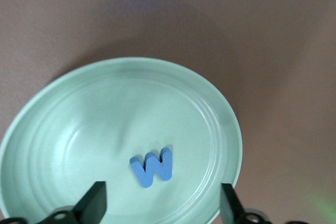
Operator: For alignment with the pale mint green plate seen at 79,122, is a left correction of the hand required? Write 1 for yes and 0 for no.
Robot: 1
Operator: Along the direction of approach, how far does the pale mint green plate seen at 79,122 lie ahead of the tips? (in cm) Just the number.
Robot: 1.9
